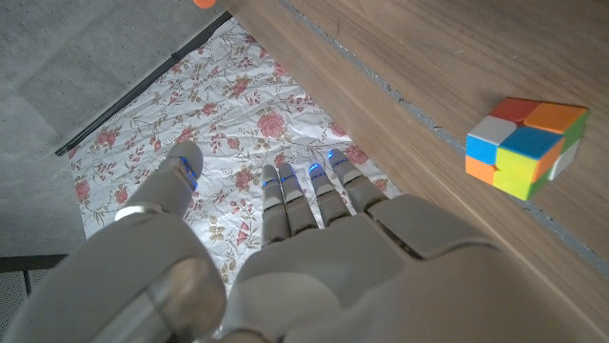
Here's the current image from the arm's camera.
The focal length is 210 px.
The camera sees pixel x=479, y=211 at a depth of 0.314 m.
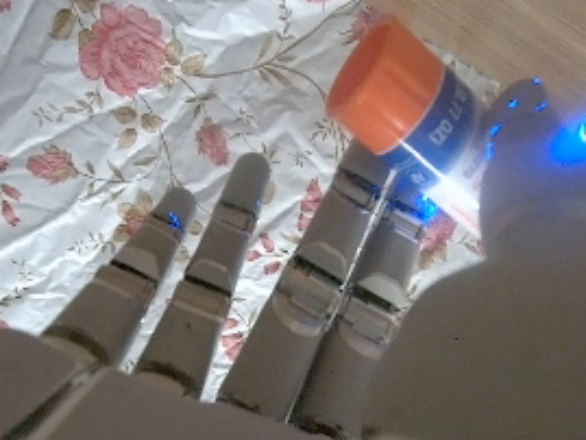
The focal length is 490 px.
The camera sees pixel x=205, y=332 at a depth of 0.115 m.
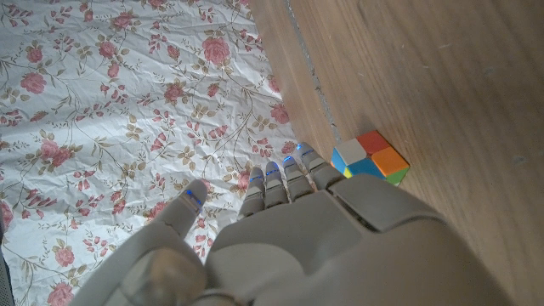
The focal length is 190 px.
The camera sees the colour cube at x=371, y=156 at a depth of 0.181 m.
